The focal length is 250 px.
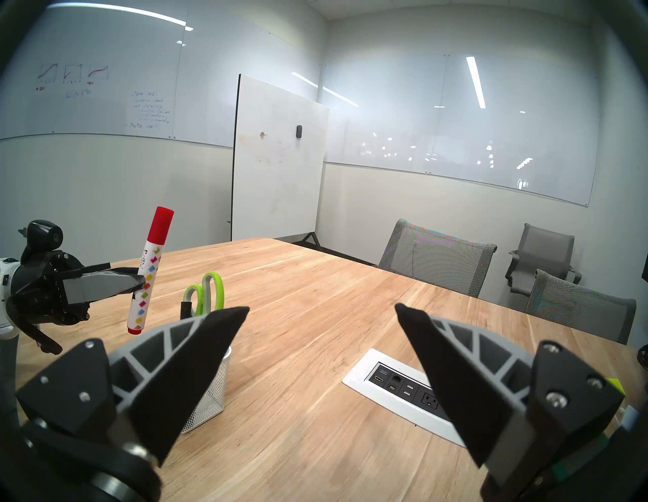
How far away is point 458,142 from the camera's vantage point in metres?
2.171

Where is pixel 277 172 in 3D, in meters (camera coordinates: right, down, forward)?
(-0.424, -0.721, 2.427)

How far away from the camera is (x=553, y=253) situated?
5.626 feet

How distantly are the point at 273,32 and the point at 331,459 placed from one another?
313.4 centimetres

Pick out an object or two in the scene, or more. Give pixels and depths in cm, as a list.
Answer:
- black marker (185,308): 32.3 cm

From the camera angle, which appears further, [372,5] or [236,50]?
[372,5]

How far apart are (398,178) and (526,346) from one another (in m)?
2.275

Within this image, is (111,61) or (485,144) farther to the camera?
(485,144)

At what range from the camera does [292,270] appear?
2.788 feet

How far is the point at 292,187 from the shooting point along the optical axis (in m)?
2.644

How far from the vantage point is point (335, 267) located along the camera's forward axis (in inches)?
36.68

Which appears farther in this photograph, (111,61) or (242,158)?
(242,158)

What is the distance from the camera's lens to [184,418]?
0.064 meters

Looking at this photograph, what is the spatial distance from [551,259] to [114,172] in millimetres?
3435

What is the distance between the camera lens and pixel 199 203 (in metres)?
2.159

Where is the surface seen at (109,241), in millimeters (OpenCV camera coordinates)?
(-1582, -22, 1643)

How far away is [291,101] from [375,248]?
1792 millimetres

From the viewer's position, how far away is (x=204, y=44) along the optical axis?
5.731 ft
